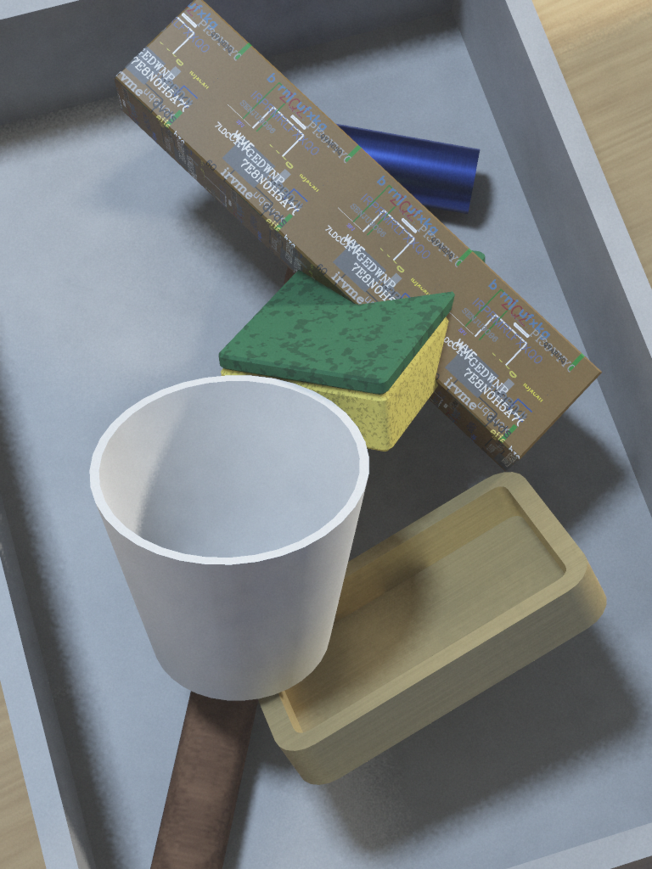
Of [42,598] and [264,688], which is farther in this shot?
[42,598]

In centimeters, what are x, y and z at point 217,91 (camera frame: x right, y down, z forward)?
(-3.9, -12.5, 62.5)

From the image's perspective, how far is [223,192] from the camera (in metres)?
0.636

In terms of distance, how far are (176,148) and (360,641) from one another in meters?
0.195

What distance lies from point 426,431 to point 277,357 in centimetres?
11.2

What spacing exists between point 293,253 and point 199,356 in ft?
0.274

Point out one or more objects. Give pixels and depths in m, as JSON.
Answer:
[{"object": "cup", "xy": [233, 501], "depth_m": 0.609}]

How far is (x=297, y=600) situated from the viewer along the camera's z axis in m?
0.545

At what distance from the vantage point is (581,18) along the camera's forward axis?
0.757 m

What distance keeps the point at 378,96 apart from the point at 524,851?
322 millimetres

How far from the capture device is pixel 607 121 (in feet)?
2.421

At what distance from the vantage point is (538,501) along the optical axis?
1.972 feet

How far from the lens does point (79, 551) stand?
2.173 ft

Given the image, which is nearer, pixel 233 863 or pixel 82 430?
pixel 233 863

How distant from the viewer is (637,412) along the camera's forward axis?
0.650 m

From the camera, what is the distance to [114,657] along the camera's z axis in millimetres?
648

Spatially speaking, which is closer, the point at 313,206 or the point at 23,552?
the point at 313,206

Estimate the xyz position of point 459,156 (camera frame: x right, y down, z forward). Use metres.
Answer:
(0.054, -0.113, 0.697)
